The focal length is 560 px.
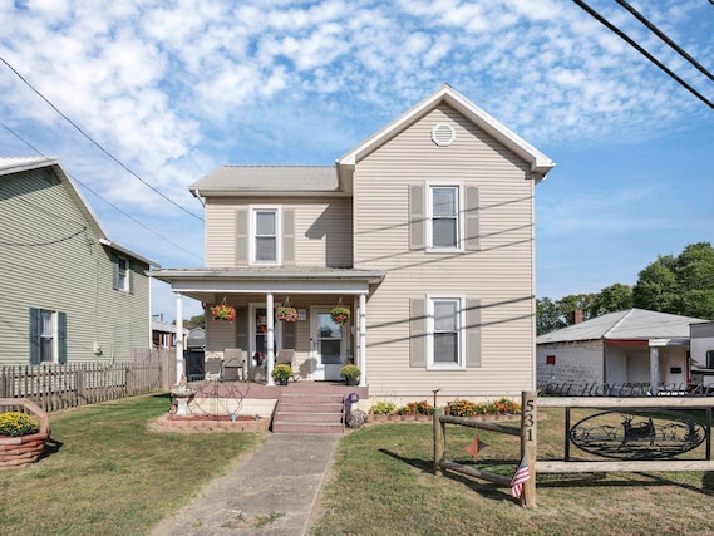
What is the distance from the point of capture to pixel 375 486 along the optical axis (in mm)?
7215

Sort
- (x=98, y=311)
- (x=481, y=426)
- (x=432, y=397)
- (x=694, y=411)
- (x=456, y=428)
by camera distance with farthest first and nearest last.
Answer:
(x=98, y=311), (x=694, y=411), (x=432, y=397), (x=456, y=428), (x=481, y=426)

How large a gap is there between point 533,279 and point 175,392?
899 centimetres

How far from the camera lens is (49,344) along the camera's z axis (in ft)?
59.6

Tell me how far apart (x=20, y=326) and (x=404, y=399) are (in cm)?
1151

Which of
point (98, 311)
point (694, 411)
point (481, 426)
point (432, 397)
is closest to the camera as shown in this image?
point (481, 426)

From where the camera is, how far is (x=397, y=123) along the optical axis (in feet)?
45.9

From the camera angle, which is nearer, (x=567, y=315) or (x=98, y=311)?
(x=98, y=311)

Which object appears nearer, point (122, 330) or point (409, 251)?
point (409, 251)

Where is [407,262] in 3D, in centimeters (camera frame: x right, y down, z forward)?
(128, -13, 1406)

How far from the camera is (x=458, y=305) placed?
1398 cm

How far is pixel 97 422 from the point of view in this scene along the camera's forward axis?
493 inches

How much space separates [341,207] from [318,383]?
16.1ft

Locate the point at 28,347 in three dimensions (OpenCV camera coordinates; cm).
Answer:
(-979, 236, 1681)

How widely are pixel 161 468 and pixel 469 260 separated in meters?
8.75

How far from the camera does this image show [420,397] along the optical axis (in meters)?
13.7

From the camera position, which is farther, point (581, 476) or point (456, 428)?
point (456, 428)

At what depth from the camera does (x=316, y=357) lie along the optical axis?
600 inches

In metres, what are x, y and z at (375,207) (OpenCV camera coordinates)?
(0.49, -1.54, 14.17)

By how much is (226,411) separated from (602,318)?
865 inches

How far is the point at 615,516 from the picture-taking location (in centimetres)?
608

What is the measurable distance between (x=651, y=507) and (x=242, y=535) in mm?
4653

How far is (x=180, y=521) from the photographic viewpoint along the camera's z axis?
6009 millimetres
